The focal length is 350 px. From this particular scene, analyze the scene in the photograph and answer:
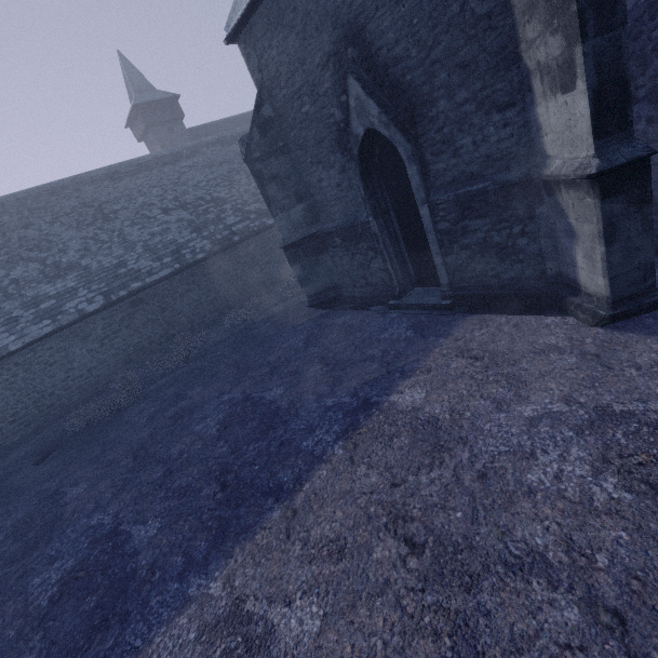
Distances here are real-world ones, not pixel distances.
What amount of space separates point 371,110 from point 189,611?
8471 millimetres

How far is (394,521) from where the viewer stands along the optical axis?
3921mm

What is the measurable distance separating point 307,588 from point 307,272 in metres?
8.50

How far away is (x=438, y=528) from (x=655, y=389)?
3037mm

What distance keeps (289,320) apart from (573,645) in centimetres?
1047

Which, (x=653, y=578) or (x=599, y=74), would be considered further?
(x=599, y=74)

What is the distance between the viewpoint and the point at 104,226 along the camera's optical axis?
16.5 meters

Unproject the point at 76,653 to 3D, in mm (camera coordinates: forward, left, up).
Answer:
(4143, 2962, -3798)

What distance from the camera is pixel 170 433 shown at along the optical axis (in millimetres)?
8162

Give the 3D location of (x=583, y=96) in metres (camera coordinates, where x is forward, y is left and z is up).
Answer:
(4.14, -3.12, 2.84)

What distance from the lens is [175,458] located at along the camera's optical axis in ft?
23.2

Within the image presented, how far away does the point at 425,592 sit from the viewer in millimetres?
3187

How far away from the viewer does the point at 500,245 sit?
6439 mm

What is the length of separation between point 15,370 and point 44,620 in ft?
36.7

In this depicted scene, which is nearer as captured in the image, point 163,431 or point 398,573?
point 398,573

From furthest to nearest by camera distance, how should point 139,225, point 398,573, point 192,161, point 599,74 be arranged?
point 192,161 → point 139,225 → point 599,74 → point 398,573

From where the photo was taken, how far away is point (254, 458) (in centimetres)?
600

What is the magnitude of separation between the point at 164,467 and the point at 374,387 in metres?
4.47

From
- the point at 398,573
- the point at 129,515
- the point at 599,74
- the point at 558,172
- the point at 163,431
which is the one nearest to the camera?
the point at 398,573

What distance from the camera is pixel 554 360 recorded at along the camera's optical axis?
5094mm

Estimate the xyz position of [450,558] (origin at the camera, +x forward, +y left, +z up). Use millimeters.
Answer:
(3353, -1172, -2213)

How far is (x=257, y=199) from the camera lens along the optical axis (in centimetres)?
1923
